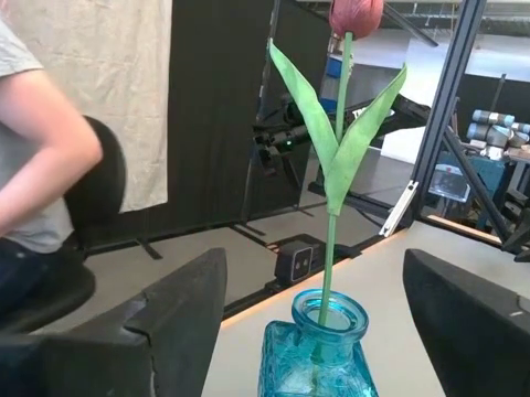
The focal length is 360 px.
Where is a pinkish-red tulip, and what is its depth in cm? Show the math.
Pixel: (350, 20)
Edges: (329, 19), (380, 19)
Size in the image = 380 − 329 = 51 px
Real size ≈ 3.3 cm
Distance = focal length × real size / size in the image = 360 × 3.3 / 51 = 23.3 cm
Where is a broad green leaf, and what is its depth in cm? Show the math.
Pixel: (362, 130)
Edges: (346, 130), (370, 141)
Size in the image = √((370 − 346)² + (141 − 130)²) = 26 px
Real size ≈ 1.7 cm
Distance = focal length × real size / size in the image = 360 × 1.7 / 26 = 23.5 cm
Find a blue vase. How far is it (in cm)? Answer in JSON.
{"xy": [313, 362], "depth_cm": 20.6}
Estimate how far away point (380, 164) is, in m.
4.852
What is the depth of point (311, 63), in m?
2.962
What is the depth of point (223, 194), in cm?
266.7
